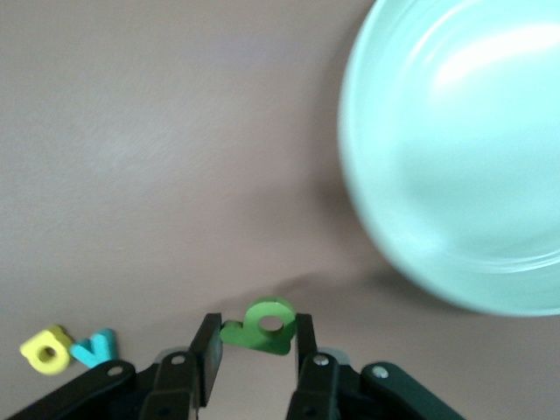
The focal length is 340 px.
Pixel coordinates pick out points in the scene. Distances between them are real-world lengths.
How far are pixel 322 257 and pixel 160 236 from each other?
9.6 centimetres

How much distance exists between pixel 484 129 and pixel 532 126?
2.6 centimetres

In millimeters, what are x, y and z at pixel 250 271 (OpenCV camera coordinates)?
(-19, 36, 200)

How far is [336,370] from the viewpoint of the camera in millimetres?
112

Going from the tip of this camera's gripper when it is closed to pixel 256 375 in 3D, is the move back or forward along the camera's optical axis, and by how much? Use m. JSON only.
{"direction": "forward", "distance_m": 0.047}

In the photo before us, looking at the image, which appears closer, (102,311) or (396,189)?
(396,189)

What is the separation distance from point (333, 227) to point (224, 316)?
8.5 centimetres

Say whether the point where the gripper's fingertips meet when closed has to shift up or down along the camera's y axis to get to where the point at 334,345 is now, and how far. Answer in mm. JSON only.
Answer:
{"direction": "down", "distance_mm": 22}

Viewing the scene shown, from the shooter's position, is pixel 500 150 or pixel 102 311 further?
pixel 102 311

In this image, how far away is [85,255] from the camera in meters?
0.20

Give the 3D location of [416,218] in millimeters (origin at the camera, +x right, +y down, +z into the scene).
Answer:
(74, 4, 185)

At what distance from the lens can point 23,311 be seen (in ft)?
0.68

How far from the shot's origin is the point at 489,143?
0.18 metres

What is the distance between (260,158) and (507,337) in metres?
0.18

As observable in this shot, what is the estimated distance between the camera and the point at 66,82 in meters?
0.19

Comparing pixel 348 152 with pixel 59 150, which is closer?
pixel 348 152

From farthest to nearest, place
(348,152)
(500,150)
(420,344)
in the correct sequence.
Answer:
(420,344), (500,150), (348,152)

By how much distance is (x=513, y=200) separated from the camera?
185 millimetres

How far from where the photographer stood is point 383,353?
20.6 centimetres

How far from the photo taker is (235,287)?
7.95 inches

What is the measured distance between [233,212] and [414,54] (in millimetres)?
128

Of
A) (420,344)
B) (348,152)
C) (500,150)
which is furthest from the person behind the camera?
(420,344)

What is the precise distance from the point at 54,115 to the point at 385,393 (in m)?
0.21

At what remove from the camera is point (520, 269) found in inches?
7.37

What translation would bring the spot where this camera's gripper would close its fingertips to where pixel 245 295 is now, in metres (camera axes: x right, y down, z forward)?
(-0.011, -0.010, 0.039)

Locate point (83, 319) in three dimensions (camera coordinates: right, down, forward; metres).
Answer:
(-0.123, 0.067, 0.207)

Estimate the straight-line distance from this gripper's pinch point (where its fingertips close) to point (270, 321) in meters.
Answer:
0.01
